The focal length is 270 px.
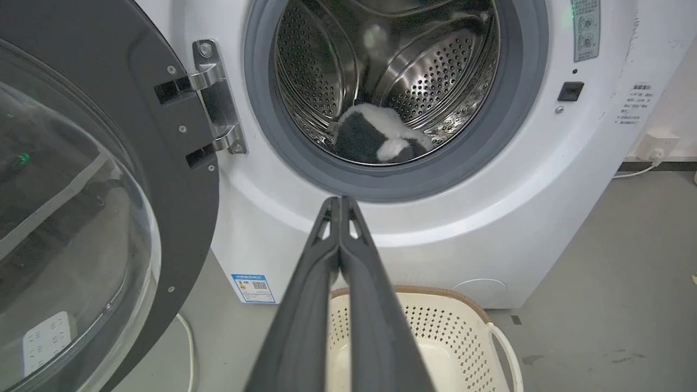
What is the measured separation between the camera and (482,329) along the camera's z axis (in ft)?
1.386

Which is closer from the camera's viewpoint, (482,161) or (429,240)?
(482,161)

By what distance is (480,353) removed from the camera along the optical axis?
16.87 inches

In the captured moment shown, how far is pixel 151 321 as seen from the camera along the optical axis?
0.994 ft

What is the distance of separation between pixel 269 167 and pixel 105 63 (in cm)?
21.2

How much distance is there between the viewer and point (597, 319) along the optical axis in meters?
0.546

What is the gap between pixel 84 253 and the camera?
25.9 cm

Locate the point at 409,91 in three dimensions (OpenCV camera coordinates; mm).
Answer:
(167, -247, 668)

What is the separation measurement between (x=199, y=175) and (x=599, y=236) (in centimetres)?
99.2

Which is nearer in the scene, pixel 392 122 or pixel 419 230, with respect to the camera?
pixel 419 230

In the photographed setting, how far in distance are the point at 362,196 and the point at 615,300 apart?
66.9cm

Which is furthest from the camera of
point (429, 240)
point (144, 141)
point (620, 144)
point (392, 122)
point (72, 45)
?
point (392, 122)

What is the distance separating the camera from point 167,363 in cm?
53.5

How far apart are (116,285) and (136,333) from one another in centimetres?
9.4

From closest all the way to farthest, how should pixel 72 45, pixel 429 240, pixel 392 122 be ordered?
1. pixel 72 45
2. pixel 429 240
3. pixel 392 122

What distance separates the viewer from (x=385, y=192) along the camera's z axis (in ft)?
1.317

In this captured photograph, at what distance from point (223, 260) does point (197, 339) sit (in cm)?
22.7

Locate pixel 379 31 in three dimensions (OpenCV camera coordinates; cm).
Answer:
(8.1, -35.3, 58.7)

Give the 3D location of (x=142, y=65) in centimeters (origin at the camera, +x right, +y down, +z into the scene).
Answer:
(-17.6, -10.9, 22.7)

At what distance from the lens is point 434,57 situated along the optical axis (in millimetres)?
617

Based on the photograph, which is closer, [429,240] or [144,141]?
[144,141]

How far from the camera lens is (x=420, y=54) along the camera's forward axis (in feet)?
2.023

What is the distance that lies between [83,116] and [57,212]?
0.094 metres
